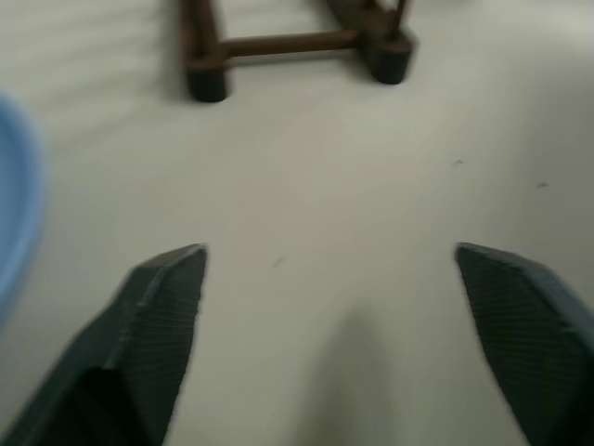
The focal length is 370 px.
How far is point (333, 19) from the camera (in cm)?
25.5
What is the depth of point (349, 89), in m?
0.21
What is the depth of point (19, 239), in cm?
12.0
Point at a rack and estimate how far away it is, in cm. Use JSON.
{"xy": [297, 47], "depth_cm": 21.3}
